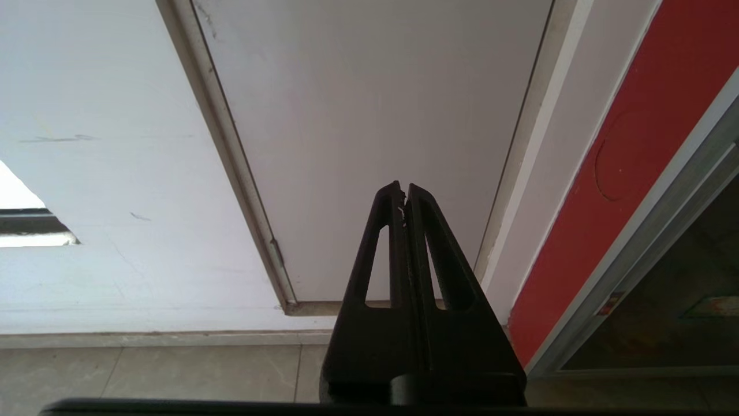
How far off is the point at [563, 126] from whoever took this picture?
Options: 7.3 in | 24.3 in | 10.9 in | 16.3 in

24.3 in

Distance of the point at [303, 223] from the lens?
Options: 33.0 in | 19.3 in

33.0 in

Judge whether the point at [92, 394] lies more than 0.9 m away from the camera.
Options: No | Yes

Yes

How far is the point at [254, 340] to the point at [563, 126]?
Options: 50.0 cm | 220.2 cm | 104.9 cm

104.9 cm

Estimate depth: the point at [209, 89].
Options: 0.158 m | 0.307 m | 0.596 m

0.596 m

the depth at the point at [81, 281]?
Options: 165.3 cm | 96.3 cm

96.3 cm

